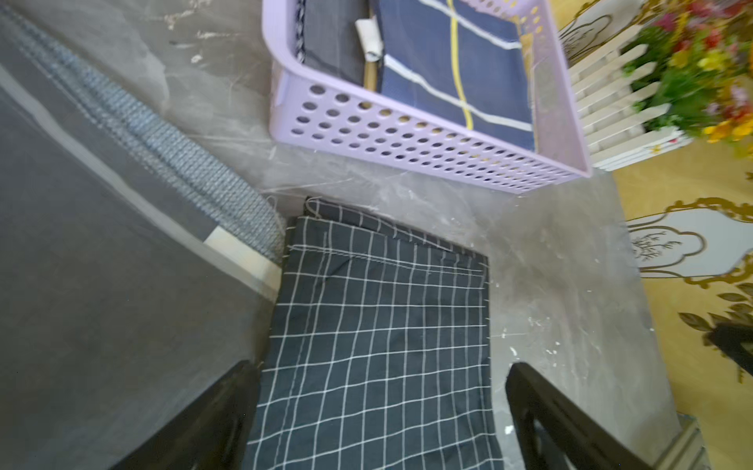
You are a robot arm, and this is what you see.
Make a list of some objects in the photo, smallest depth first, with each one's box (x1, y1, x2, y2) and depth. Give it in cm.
- lavender plastic basket: [263, 0, 591, 193]; 16.2 cm
- black checkered folded cloth: [244, 199, 503, 470]; 19.2 cm
- gray folded fabric: [298, 0, 369, 86]; 21.9 cm
- blue striped folded cloth: [373, 0, 535, 150]; 27.8 cm
- colorful artificial flower: [669, 50, 690, 69]; 39.7 cm
- colorful artificial flower: [671, 11, 690, 44]; 40.5 cm
- colorful artificial flower: [655, 13, 677, 33]; 42.9 cm
- white picket fence planter: [569, 25, 692, 171]; 48.5 cm

